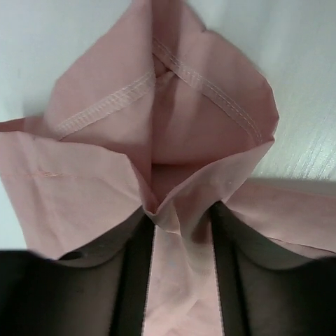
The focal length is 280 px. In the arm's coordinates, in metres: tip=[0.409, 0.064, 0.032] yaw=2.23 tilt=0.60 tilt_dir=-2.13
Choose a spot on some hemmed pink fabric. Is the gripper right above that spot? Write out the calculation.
Hemmed pink fabric: at (166, 126)
Going straight down, the gripper lands at: (180, 203)
Error right in the image ≈ -0.009 m
Error up in the image ≈ 0.041 m
Image right, in the arm's axes = (cos(yaw), sin(yaw)) = (cos(2.23), sin(2.23)) = (-0.612, 0.790)
Image up, in the arm's axes = (-sin(yaw), cos(yaw)) = (-0.790, -0.612)
Move = error right × image right + error up × image up = -0.009 × (-0.612, 0.790) + 0.041 × (-0.790, -0.612) = (-0.027, -0.032) m
New position = tip + move = (0.409, 0.064) + (-0.027, -0.032) = (0.382, 0.032) m
Length of the move = √((-0.027)² + (-0.032)²) = 0.042 m
Lined up (within 0.02 m)? 0.042 ≥ 0.02, so no
